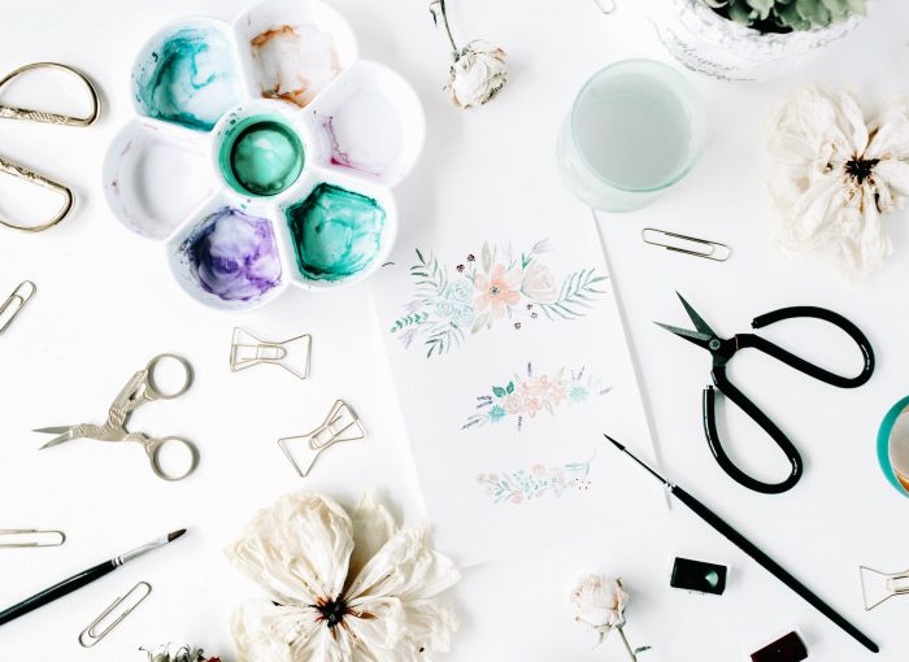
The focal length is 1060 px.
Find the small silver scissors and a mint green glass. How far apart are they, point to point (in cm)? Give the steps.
Small silver scissors: pixel (122, 414), depth ~ 58.6 cm
Mint green glass: pixel (630, 135), depth ~ 57.5 cm
Offset across the image ~ 31.8 cm
Depth offset = 58.6 - 57.5 = 1.1 cm
Total distance = sqrt(offset across the image**2 + depth offset**2) = sqrt(31.8**2 + 1.1**2) = 31.8 cm
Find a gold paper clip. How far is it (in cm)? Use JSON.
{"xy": [688, 251], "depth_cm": 59.5}
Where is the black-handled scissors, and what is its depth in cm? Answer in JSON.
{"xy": [779, 355], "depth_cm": 58.9}
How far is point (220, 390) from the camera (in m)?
0.591
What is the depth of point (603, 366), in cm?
59.7
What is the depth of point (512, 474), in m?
0.596
